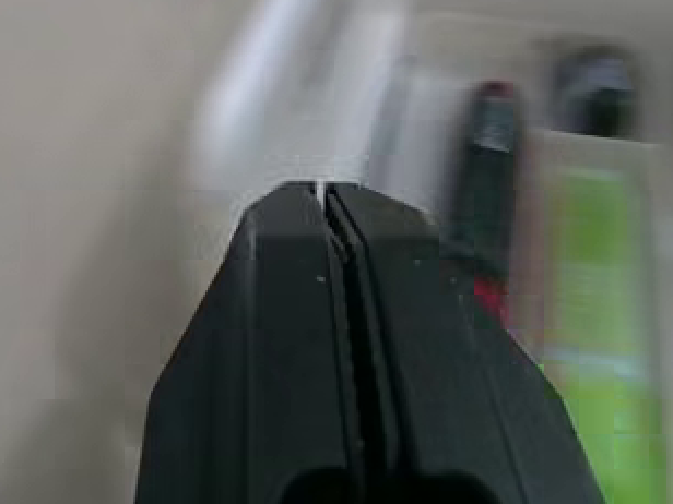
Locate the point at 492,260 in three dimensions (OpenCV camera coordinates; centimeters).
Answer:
(3.5, 0.2, 19.9)

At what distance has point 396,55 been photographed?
25.4cm

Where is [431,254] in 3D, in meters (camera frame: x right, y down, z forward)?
(0.008, 0.000, 0.076)

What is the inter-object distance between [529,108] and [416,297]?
0.609ft

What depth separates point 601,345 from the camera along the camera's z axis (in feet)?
0.62

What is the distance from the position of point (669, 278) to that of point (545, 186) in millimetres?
35

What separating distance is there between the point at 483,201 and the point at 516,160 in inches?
0.75

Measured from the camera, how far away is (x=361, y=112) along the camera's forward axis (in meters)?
0.22

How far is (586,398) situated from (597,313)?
0.02 meters

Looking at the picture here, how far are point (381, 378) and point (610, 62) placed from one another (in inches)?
8.69

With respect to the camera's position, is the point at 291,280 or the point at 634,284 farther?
the point at 634,284

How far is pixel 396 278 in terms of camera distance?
0.07 metres

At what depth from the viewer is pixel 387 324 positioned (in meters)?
0.07

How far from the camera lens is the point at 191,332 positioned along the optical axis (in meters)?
0.07

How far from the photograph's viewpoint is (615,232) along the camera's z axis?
0.21 metres

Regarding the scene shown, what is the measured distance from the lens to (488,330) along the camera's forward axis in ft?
0.23

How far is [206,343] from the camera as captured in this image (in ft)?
0.23

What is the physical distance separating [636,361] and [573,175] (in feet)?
0.17

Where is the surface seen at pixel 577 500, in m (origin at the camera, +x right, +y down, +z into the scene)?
(0.016, 0.017, 0.062)
